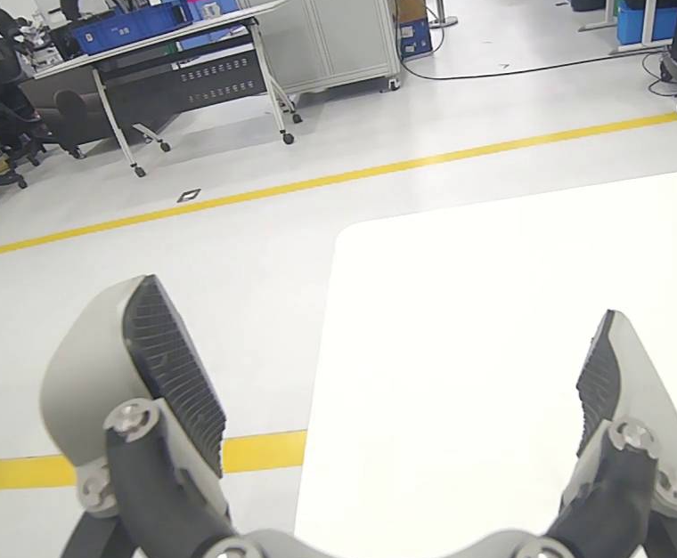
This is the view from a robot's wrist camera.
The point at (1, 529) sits 118.0 cm from the camera.
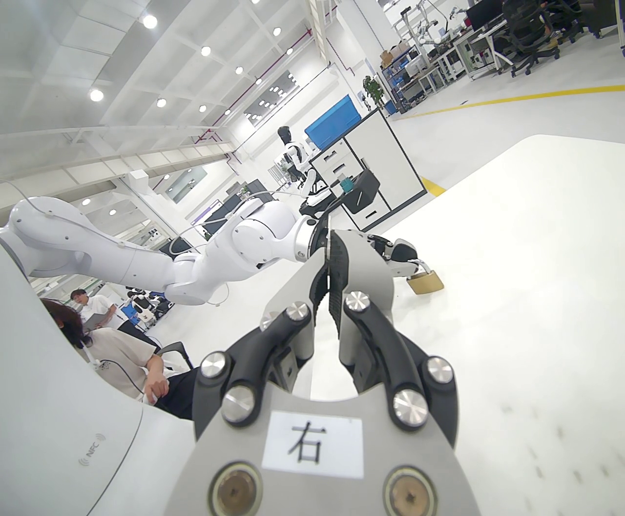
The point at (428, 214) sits 51.3 cm from the camera.
